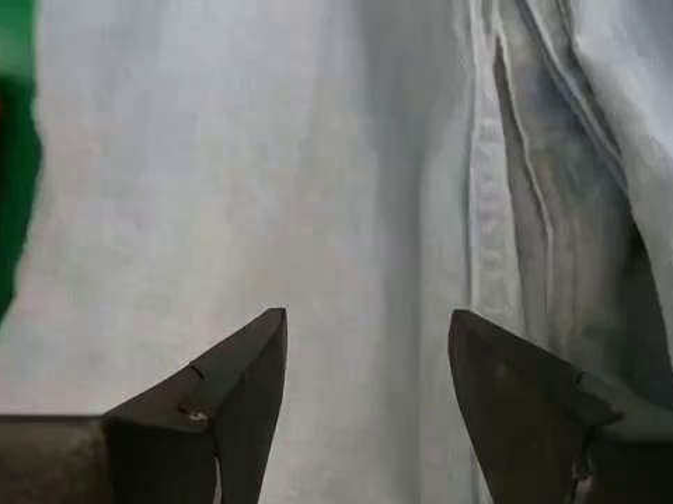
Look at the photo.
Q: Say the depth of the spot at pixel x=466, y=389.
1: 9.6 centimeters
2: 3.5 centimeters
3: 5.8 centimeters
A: 1
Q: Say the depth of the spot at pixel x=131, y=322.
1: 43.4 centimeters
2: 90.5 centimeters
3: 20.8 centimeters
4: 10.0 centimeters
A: 3
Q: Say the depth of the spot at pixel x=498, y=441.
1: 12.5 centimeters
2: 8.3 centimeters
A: 2
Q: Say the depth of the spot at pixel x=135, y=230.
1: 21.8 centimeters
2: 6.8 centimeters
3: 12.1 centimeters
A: 1
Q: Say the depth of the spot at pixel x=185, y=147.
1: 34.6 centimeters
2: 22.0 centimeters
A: 2
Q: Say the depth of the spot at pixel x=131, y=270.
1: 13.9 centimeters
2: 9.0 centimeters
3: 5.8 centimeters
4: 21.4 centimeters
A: 4
